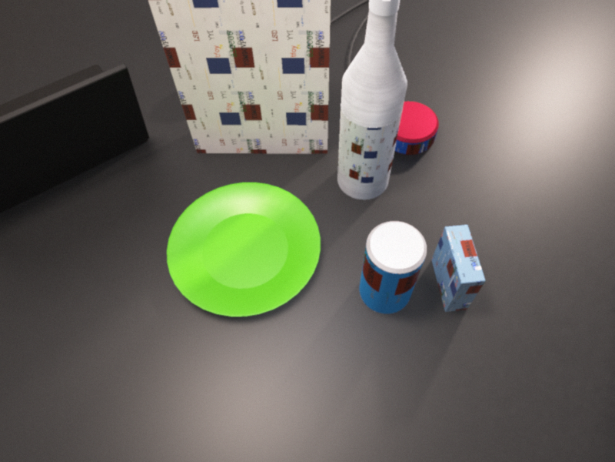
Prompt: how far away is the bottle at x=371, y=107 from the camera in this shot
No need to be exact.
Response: It's 57 cm away.

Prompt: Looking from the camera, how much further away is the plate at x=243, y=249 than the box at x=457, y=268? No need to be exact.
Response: Close to 11 cm.

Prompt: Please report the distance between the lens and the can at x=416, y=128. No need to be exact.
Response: That's 75 cm.

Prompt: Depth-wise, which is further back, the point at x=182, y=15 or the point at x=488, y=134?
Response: The point at x=488, y=134, it's more distant.

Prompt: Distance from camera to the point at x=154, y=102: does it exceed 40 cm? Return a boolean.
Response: true

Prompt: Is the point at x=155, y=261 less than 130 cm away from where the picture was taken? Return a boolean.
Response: true

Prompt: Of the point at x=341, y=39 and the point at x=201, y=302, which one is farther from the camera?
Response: The point at x=341, y=39 is further.

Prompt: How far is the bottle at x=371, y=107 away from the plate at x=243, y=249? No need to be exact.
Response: approx 26 cm

